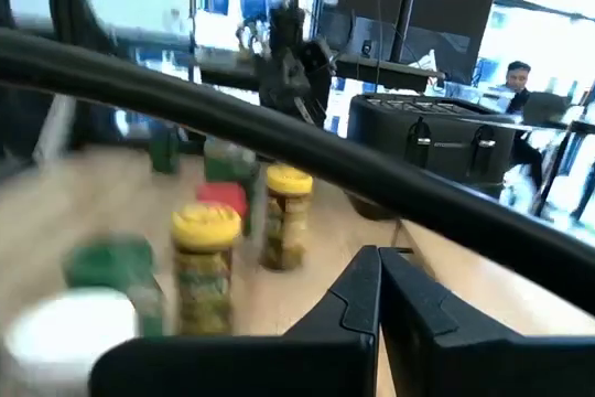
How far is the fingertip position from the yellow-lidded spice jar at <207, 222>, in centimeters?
17.5 centimeters
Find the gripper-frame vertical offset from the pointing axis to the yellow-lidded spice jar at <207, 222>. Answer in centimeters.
down: 4.6 centimeters
